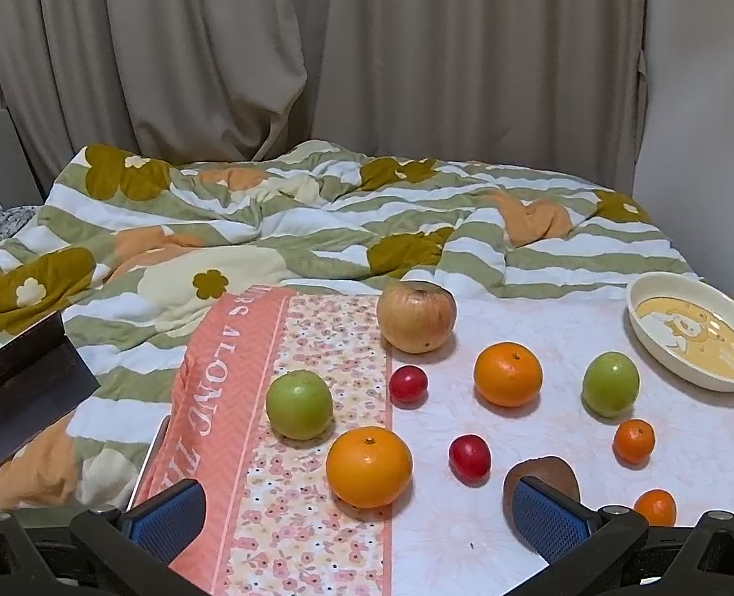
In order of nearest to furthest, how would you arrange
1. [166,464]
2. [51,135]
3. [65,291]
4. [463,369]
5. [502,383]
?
[166,464]
[502,383]
[463,369]
[65,291]
[51,135]

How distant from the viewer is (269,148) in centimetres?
144.6

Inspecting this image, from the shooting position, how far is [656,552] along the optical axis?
78 millimetres

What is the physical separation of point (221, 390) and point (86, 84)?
141.8 centimetres

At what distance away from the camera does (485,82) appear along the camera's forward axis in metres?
1.403

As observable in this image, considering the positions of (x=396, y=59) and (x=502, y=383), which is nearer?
(x=502, y=383)

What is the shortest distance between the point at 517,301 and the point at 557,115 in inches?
49.32

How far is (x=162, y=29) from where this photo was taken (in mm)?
1176

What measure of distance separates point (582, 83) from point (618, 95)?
0.126m

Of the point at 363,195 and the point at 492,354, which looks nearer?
the point at 492,354

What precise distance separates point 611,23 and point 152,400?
1.628 metres

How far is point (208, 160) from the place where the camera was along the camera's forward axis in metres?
1.439

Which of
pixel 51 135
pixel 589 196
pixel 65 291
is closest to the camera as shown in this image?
pixel 65 291

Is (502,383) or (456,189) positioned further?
(456,189)

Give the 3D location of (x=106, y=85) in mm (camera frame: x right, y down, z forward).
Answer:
(-815, -715, 1270)

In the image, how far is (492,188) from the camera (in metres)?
1.159

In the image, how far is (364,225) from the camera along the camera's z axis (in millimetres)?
1075

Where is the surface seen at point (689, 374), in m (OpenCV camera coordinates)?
(0.313, 0.061, 0.386)

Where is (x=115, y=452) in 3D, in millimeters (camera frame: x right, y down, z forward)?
(-356, 206, 584)

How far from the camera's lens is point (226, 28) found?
119.1 cm

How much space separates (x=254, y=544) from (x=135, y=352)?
55.8 centimetres

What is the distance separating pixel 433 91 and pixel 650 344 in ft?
4.086

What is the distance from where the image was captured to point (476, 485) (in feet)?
1.057
